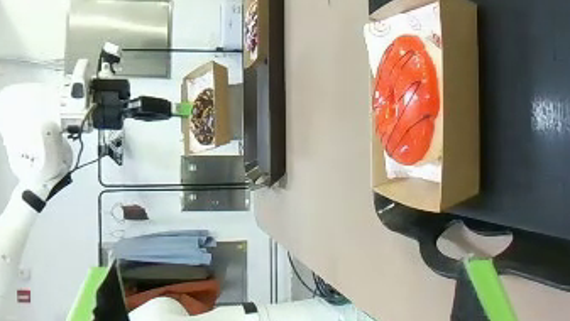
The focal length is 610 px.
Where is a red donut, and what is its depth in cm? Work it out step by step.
Location: (406, 83)
Edge pixels: (406, 36), (406, 164)
Span in pixels = 164 − 36 = 128 px
Physical span ≈ 8.7 cm
Depth = focal length × physical span / span in pixels = 610 × 8.7 / 128 = 41.5 cm
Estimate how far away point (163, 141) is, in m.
4.293
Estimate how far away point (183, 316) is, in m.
1.050
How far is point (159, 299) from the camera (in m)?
1.072
